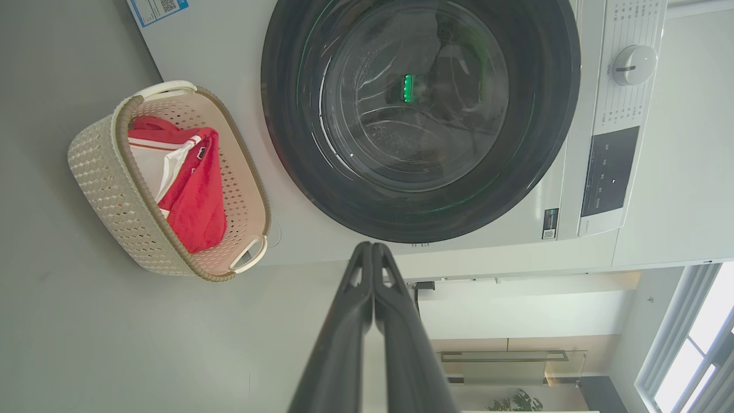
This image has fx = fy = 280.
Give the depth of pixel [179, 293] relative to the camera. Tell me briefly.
It's roughly 53.9 cm from the lens.

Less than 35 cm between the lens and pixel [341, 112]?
No.

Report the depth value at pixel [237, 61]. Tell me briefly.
It's 45.7 cm away.

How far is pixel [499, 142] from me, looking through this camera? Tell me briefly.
Around 45.5 cm.

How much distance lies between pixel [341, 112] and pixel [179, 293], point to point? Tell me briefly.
Looks like 47.2 cm.

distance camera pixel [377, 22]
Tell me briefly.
I'd estimate 43.2 cm.

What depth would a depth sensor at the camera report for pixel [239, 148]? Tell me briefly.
About 50.4 cm.

